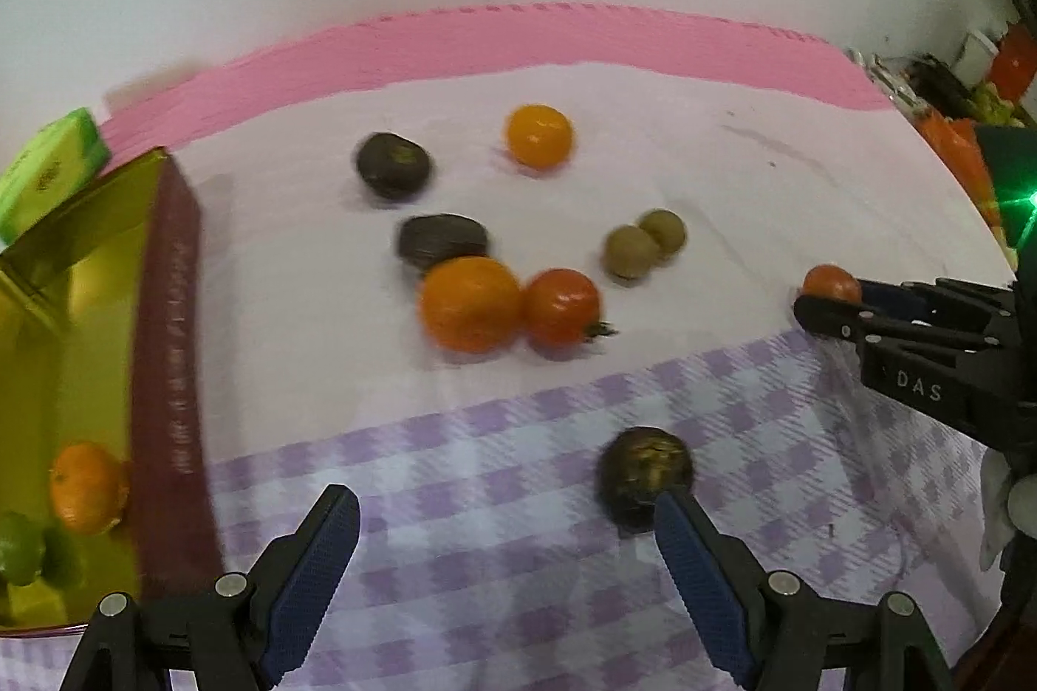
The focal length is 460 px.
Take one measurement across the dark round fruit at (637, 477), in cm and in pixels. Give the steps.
Physical size ≈ 3.6 cm
Edge pixels: (603, 510), (680, 438)
Size in the image = sqrt((680 - 603)^2 + (510 - 438)^2) = 105 px
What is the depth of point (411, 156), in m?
0.205
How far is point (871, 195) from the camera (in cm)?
26.0
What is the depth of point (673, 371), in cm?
18.3
